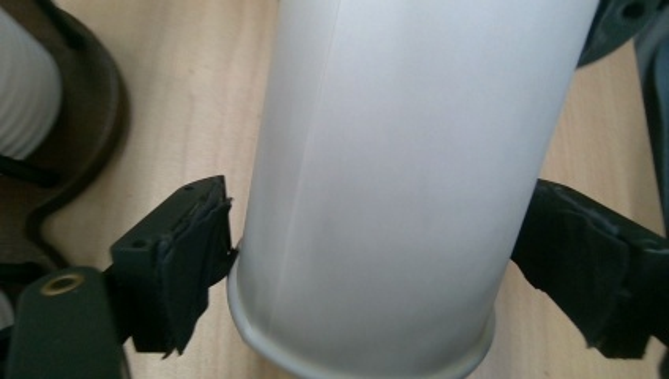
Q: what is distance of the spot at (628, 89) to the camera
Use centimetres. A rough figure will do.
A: Approximately 20 cm.
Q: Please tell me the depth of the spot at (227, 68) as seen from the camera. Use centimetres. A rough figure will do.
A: Approximately 17 cm.
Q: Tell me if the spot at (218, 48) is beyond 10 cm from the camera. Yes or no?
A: Yes.
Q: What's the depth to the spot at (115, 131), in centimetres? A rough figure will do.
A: Approximately 15 cm.
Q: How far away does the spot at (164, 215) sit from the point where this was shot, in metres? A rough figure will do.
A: Approximately 0.07 m.
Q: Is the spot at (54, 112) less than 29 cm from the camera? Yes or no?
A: Yes.
